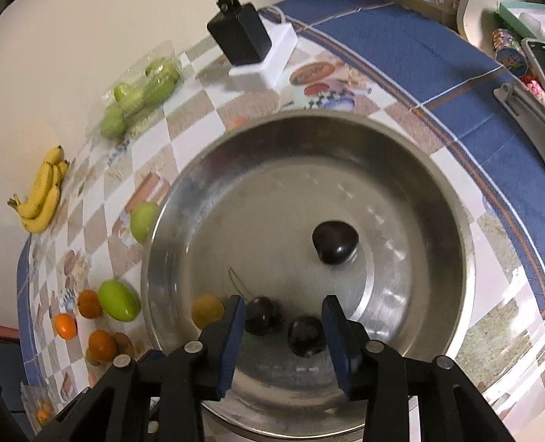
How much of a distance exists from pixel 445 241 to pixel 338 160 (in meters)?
0.097

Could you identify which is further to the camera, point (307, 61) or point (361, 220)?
point (307, 61)

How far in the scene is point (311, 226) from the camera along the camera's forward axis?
17.2 cm

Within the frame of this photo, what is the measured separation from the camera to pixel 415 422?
0.097 metres

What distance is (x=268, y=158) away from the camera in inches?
7.66

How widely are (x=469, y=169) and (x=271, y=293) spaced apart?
18.5 cm

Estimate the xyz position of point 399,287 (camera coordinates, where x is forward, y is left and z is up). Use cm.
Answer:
(13.7, -8.3, -4.2)

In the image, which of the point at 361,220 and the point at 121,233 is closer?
the point at 361,220

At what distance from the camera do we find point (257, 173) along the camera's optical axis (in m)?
0.199

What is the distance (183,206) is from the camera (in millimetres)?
194

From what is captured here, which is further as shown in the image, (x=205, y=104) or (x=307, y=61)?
(x=205, y=104)

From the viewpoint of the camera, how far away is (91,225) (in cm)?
28.0

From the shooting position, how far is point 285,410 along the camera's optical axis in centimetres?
12.4

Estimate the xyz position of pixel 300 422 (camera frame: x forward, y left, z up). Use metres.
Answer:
(0.111, -0.016, -0.126)

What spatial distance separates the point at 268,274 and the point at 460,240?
131 millimetres

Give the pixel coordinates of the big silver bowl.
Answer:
[432,190]

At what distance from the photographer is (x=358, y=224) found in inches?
6.32

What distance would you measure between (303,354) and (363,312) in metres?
0.048
